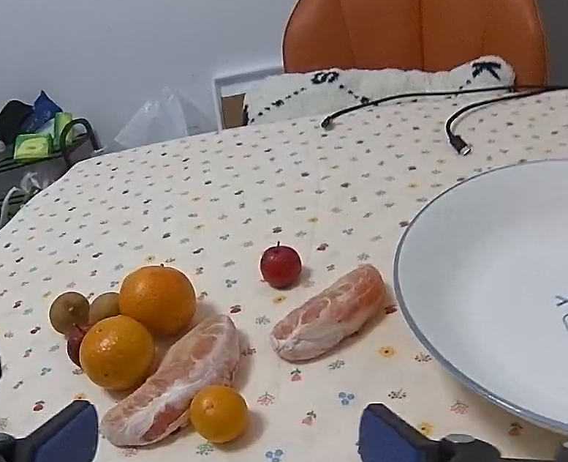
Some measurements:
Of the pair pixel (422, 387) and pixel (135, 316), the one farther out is pixel (135, 316).
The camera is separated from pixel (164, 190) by 19.5in.
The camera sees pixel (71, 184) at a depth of 22.9in.
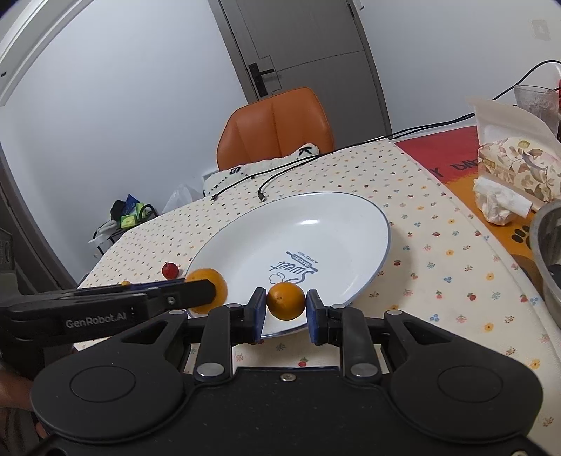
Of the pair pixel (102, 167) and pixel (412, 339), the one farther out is pixel (102, 167).
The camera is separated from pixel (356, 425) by 1.6in.
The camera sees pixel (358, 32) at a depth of 52.1in.
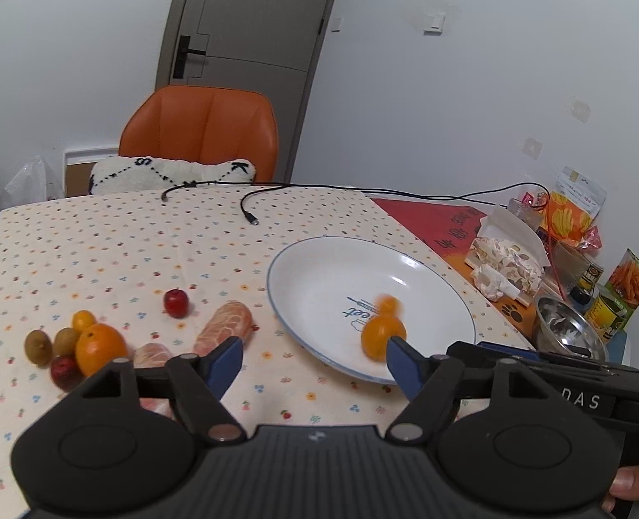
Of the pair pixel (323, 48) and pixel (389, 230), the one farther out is pixel (323, 48).
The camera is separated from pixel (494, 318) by 14.2in.
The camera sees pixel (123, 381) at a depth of 2.9in.
